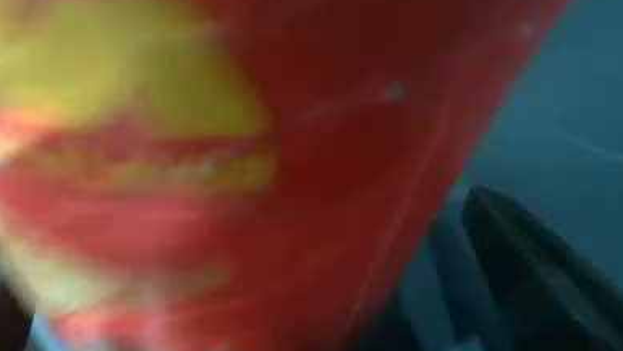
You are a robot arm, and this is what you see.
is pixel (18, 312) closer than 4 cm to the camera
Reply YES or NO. NO
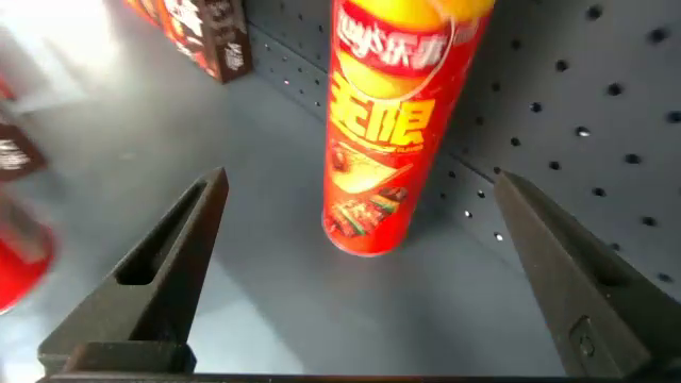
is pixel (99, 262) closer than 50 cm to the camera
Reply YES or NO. YES
